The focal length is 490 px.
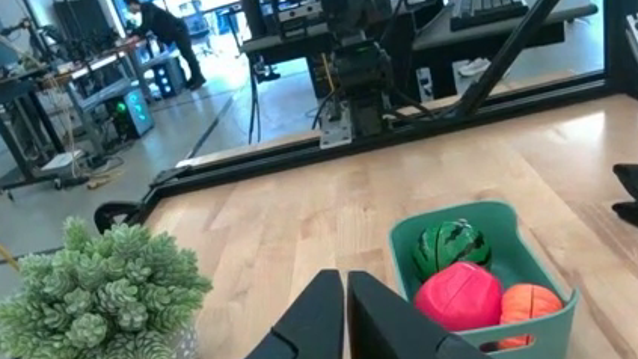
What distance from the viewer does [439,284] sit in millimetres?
332

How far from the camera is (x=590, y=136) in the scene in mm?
604

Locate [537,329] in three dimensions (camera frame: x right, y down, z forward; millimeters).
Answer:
(127, 87, 282)

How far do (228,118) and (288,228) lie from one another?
368.7 centimetres

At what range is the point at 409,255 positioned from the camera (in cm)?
40.1

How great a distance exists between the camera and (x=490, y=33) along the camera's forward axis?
100.5cm

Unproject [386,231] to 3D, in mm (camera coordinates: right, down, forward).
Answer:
(72, 56, 521)

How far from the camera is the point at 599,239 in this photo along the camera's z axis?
1.378ft

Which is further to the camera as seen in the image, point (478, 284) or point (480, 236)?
point (480, 236)

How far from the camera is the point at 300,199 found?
2.119 ft

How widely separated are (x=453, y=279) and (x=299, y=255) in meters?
0.219

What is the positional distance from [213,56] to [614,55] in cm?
477.0

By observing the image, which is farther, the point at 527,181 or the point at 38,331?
the point at 527,181

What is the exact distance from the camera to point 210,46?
4.877 m

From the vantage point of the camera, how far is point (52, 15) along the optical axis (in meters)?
4.506

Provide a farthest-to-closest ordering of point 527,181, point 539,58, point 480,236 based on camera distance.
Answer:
point 539,58, point 527,181, point 480,236

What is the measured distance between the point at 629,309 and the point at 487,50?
782 millimetres

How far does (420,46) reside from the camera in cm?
106.4

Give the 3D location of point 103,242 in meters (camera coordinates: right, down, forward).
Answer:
(-0.158, 0.046, 0.348)

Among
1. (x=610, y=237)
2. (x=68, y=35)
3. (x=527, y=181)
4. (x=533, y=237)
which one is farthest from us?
(x=68, y=35)

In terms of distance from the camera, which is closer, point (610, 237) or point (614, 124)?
point (610, 237)

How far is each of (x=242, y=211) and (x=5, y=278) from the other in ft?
8.602

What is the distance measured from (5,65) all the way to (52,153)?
0.745 metres
